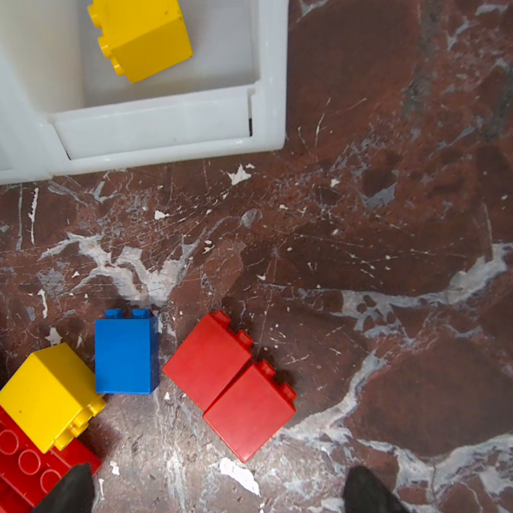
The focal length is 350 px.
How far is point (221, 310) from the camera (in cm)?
19.1
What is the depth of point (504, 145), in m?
0.180
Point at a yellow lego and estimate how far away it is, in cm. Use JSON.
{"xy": [134, 11], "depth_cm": 16.9}
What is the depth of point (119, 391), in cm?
19.4
